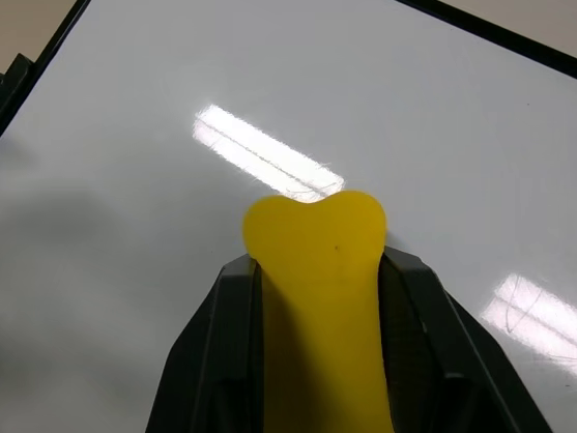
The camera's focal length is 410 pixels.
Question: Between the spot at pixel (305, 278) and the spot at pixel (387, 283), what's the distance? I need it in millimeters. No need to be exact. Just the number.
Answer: 17

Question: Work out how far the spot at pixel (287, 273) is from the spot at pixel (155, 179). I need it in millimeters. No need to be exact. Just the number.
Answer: 67

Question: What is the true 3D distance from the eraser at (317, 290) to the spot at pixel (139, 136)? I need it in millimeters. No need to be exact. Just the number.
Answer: 87

